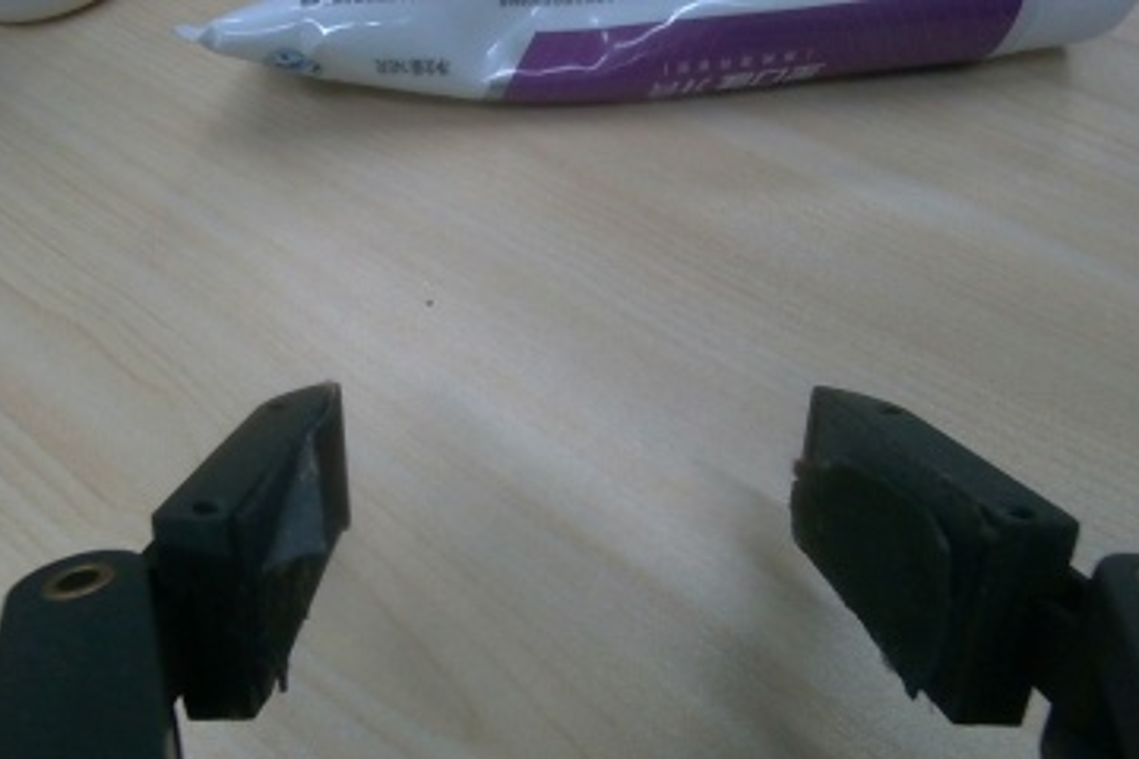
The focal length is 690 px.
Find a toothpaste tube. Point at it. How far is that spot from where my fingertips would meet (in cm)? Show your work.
Where the fingertips would meet: at (562, 419), depth ~ 11.2 cm
Toothpaste tube: at (526, 52), depth ~ 15.4 cm
Forward = object depth - fingertip depth = 15.4 - 11.2 = 4.2 cm
Right of the fingertips ~ -0.5 cm
Down from the fingertips ~ -8.0 cm
Distance = sqrt(forward**2 + right**2 + down**2) = sqrt(4.2**2 + (-0.5)**2 + (-8.0)**2) = 9.0 cm
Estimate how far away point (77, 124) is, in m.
0.184
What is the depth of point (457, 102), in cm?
17.0
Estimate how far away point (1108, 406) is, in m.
0.121
